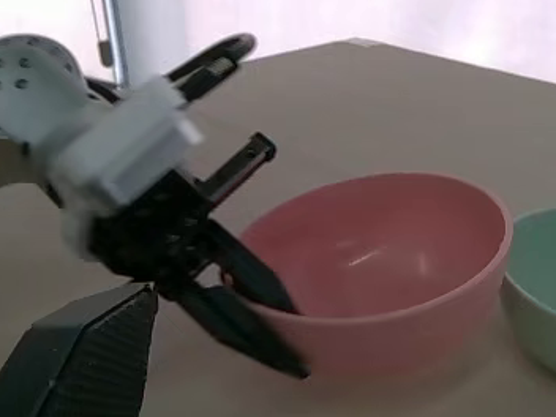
Euclidean point (332,286)–point (191,285) (millimetres): 100
point (332,286) depth (millimetres): 355
point (191,285)-point (128,341) closer to camera: point (128,341)
range to point (504,240) (millimetres): 287
